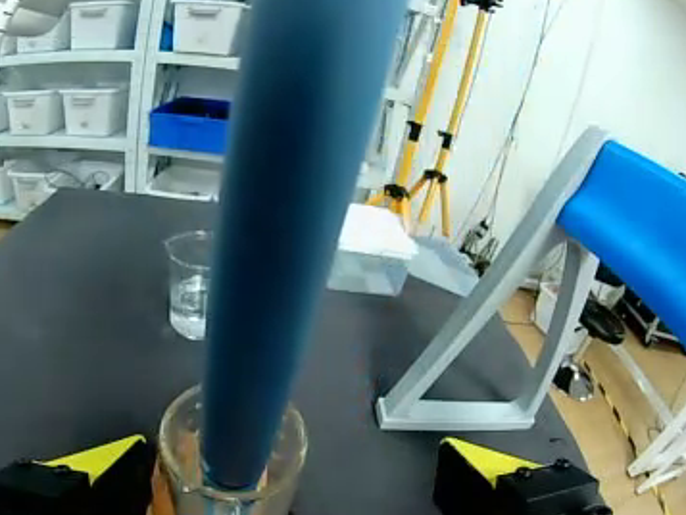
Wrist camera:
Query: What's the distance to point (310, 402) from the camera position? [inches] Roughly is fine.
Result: It's roughly 13 inches from the lens.
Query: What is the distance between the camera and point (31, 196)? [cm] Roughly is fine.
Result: 158 centimetres, roughly.
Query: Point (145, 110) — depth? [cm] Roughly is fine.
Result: Its depth is about 152 centimetres.
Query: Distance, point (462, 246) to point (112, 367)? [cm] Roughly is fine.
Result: Best guess: 257 centimetres.
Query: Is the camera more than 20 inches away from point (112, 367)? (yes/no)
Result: no
